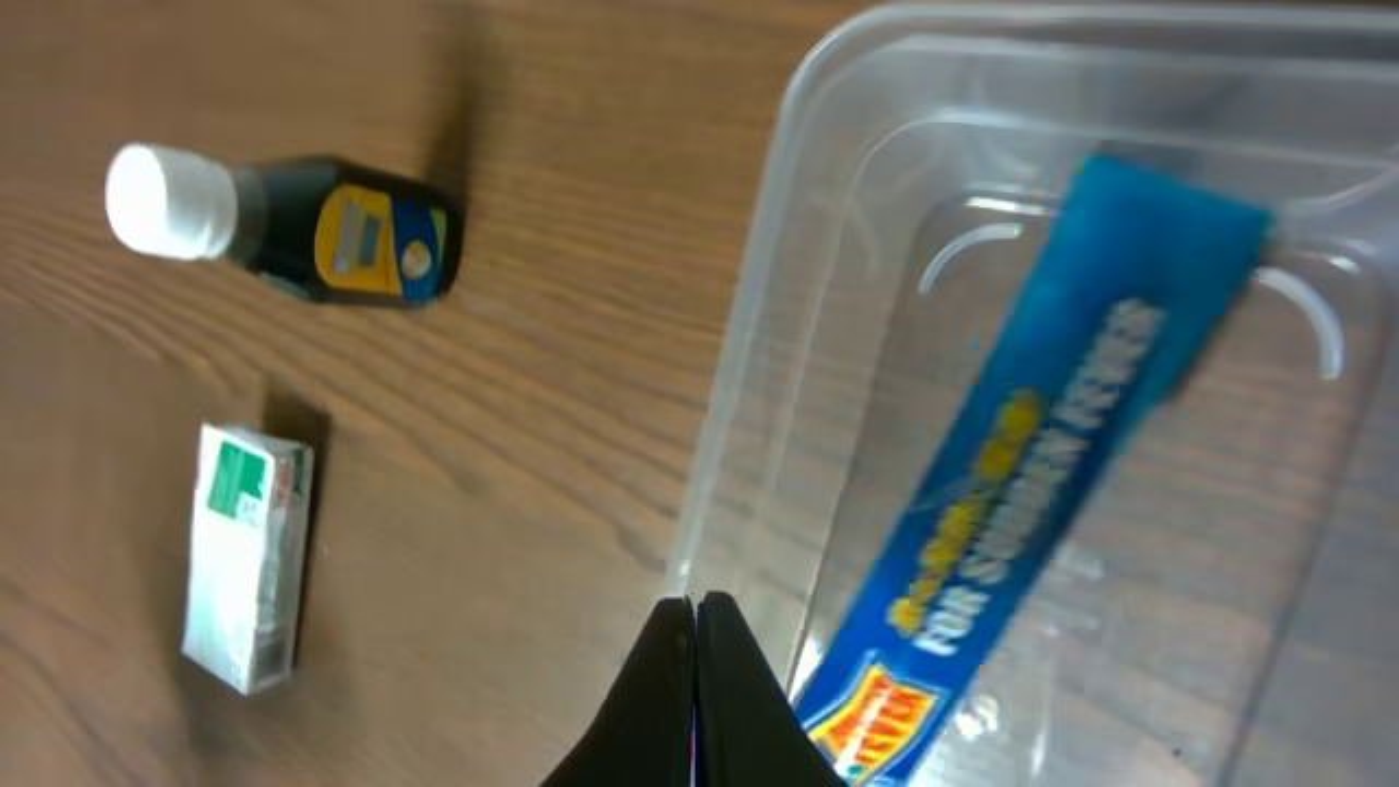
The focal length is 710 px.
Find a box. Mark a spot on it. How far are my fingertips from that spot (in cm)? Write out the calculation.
Where the fingertips would meet: at (691, 651), depth: about 9.5 cm
Box: at (254, 466), depth: about 31.6 cm
Forward = object depth - fingertip depth = 31.6 - 9.5 = 22.1 cm
Right of the fingertips: about -19.6 cm
Down from the fingertips: about -0.1 cm
Straight-line distance = sqrt(forward^2 + right^2 + down^2) = sqrt(22.1^2 + (-19.6)^2 + (-0.1)^2) = 29.5 cm
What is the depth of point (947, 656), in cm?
18.5
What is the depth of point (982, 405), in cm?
17.7
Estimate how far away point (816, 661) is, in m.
0.23
